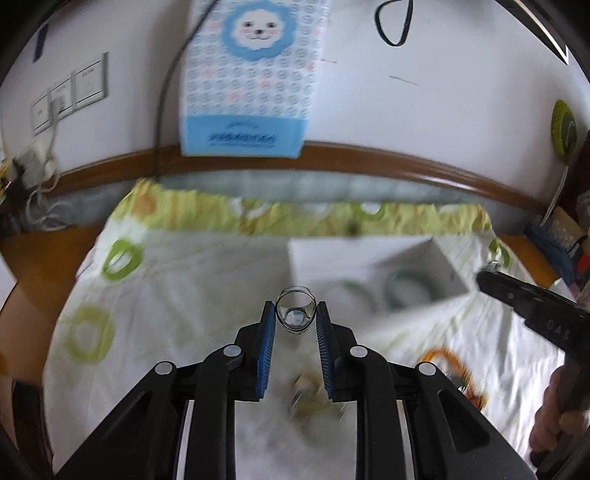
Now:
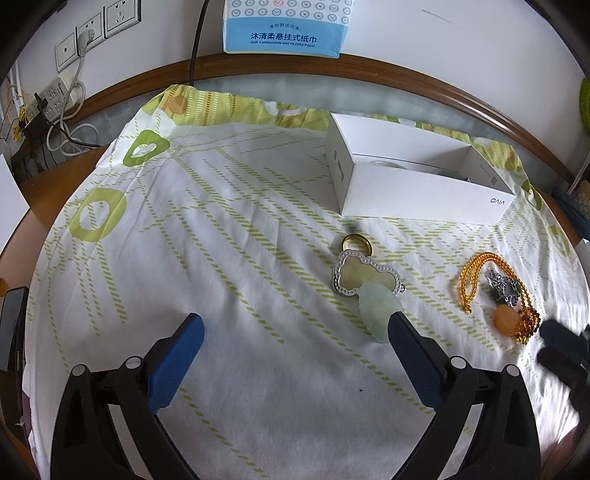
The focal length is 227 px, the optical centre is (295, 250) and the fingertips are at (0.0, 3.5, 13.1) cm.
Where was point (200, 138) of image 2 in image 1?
[170, 250]
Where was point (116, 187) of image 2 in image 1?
[101, 307]
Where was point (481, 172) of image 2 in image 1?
[441, 265]
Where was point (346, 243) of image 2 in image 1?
[299, 380]
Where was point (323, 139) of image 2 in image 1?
[283, 253]
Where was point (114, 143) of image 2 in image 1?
[91, 253]
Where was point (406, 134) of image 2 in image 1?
[363, 248]
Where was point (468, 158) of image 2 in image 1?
[428, 251]
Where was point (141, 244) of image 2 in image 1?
[135, 374]
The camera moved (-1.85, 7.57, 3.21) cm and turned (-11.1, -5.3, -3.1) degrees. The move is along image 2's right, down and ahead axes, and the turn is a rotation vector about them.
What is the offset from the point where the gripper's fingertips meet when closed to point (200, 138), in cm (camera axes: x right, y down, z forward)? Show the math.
In image 1: (170, 250)
Lens distortion: too large to triangulate
Estimated depth ≈ 23.2 cm
Right of the camera ≈ -11.4 cm
Down from the camera ≈ -13.5 cm
Offset = (right, down, depth) − fingertips = (-11.4, -13.5, 23.2) − (0.0, 3.5, 13.1) = (-11.4, -17.0, 10.1) cm
Is that point where the fingertips would close? no
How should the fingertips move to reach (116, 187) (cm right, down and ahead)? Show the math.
In image 1: (101, 307)
Lens distortion: too large to triangulate
Estimated depth ≈ 16.7 cm
Right of the camera ≈ -17.7 cm
Down from the camera ≈ -6.2 cm
Offset = (right, down, depth) − fingertips = (-17.7, -6.2, 16.7) − (0.0, 3.5, 13.1) = (-17.7, -9.7, 3.6) cm
Is that point where the fingertips would close? no
